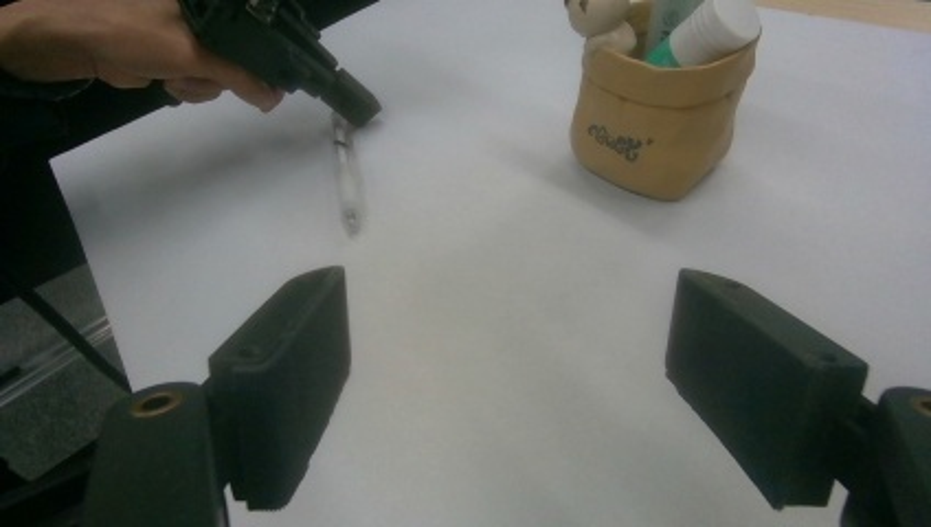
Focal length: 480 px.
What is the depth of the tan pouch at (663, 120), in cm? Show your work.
Physical size ≈ 7.7 cm
Edges: (574, 120), (732, 120)
Apparent size = 732 - 574 = 158 px
Depth = focal length · physical size / apparent size = 480 · 7.7 / 158 = 23.4 cm
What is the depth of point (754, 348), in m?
0.076
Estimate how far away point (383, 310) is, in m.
0.244
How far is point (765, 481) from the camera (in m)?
0.075
